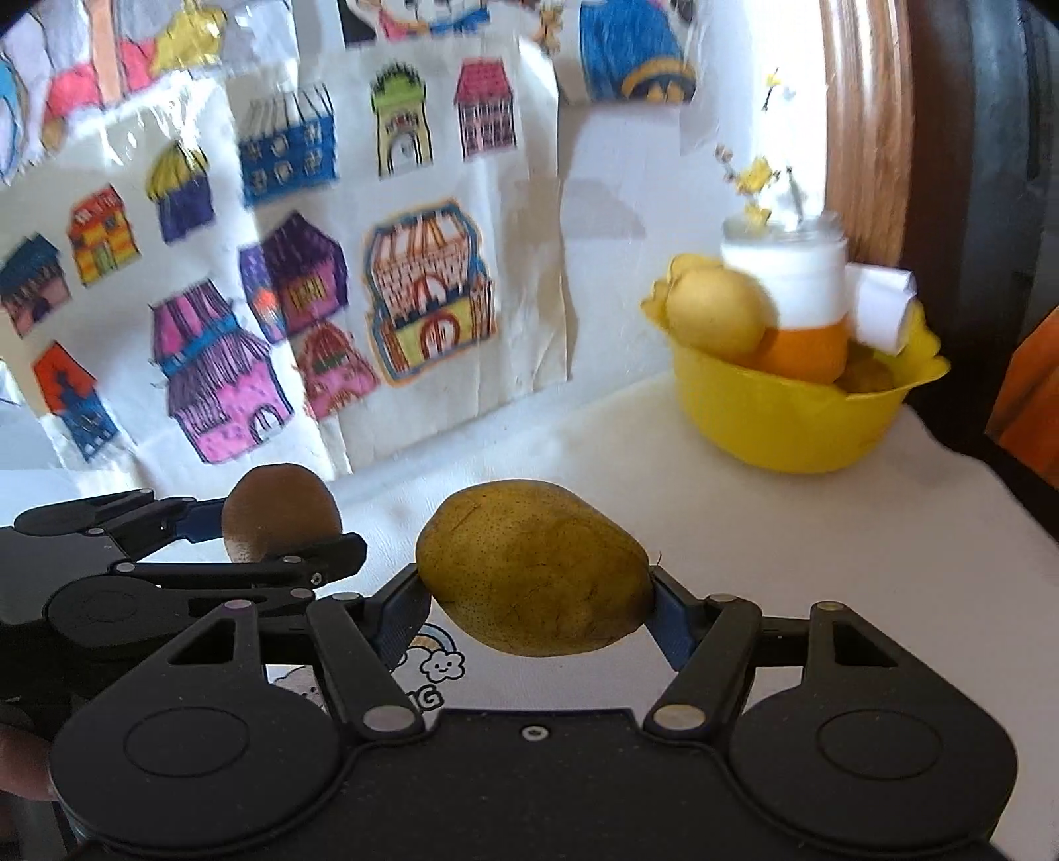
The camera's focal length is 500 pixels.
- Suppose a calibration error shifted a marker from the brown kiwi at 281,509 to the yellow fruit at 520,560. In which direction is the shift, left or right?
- right
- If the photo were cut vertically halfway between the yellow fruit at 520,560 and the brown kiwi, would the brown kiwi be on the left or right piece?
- left
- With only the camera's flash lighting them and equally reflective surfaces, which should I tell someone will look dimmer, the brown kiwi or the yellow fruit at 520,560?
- the brown kiwi
